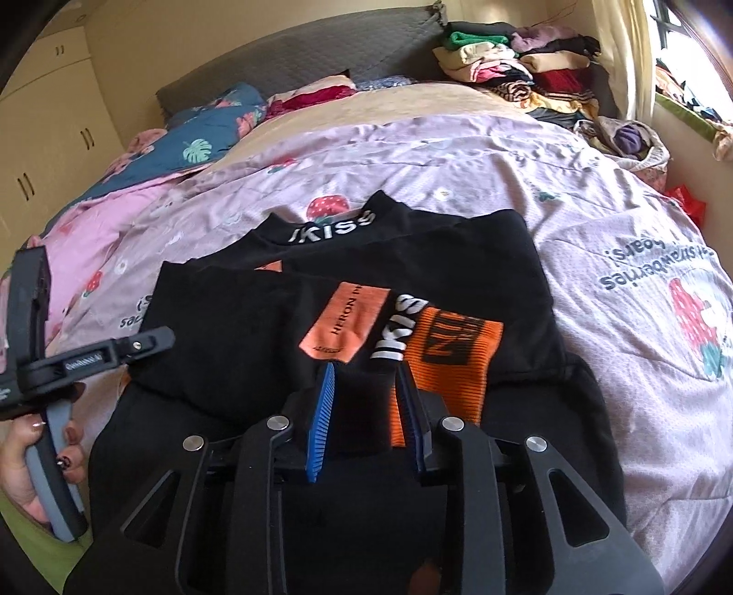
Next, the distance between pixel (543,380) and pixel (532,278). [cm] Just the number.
7.8

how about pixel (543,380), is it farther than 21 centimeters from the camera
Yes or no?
no

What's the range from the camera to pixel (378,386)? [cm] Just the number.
14.7

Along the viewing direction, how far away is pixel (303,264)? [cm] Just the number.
24.8

